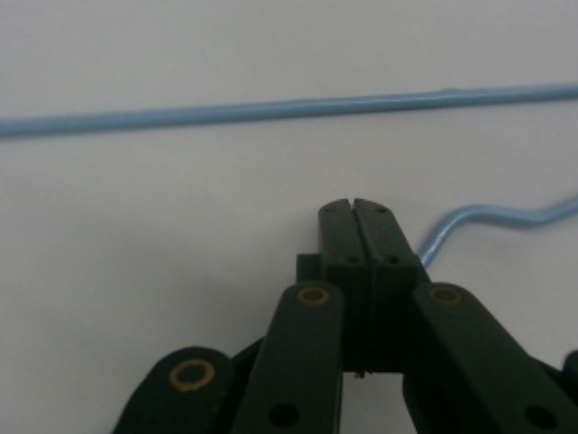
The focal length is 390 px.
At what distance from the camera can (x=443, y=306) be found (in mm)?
67

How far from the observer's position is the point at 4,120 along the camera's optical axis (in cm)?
15.7

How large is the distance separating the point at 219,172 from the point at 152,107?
3.6cm

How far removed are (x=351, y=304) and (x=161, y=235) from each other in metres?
0.099

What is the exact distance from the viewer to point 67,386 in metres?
0.153

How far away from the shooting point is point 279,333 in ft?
0.202

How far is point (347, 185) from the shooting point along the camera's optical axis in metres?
0.154

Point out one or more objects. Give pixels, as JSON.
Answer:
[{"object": "blue hanger", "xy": [295, 109]}]

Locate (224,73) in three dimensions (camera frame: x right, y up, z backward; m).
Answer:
(-0.025, 0.056, -0.156)

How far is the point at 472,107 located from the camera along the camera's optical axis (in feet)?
0.505

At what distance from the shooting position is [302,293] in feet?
0.236

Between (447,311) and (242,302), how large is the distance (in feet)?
0.328

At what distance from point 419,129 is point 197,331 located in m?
0.118

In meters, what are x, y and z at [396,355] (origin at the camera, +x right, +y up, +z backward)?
(0.022, -0.028, -0.078)

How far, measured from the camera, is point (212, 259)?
0.506 feet
